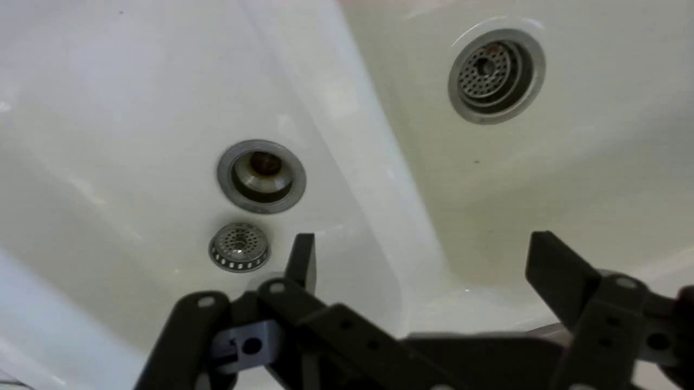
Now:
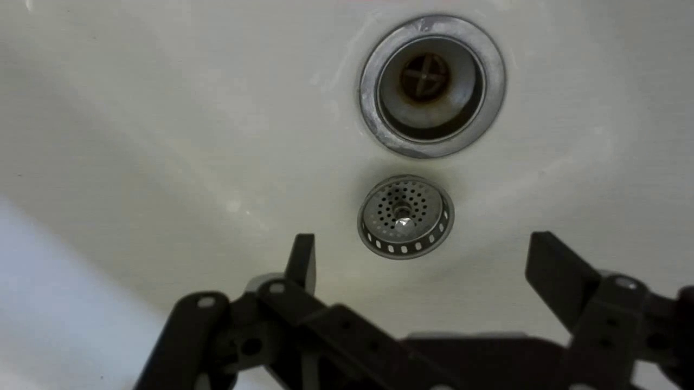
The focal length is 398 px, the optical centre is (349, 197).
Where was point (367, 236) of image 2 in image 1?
[216, 256]
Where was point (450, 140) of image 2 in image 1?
[274, 204]
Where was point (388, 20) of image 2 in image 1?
[236, 138]
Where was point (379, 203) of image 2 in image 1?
[226, 237]
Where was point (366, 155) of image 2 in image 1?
[218, 207]
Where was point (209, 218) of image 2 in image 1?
[105, 232]
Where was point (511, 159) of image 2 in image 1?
[310, 221]
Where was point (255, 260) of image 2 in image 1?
[136, 263]
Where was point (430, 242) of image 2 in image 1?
[257, 264]
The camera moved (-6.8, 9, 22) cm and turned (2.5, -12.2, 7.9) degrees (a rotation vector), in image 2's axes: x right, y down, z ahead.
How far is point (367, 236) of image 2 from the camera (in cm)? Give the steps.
Match in image 1: (216, 256)
Lens distortion: small
Without the rotation = (216, 256) rotated by (-2.5, 12.2, -7.9) degrees = (314, 282)
Parallax in x = 314 - 367 = -53 px
Pixels from centre = 314 - 349 = -35 px
Depth = (focal length × move right - pixels from centre × move ahead) / parallax = (398 × (-6.8) - (-35) × 22) / (-53) = (-2706.4 - (-770)) / (-53) = -1936.4 / (-53) = 36.5 cm
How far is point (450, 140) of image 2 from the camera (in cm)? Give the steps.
Match in image 1: (274, 204)
Lens distortion: small
Without the rotation = (274, 204) rotated by (-2.5, 12.2, -7.9) degrees = (362, 225)
Parallax in x = 362 - 450 = -88 px
Pixels from centre = 362 - 349 = 13 px
Depth = (focal length × move right - pixels from centre × move ahead) / parallax = (398 × (-6.8) - 13 × 22) / (-88) = (-2706.4 - 286) / (-88) = -2992.4 / (-88) = 34.0 cm
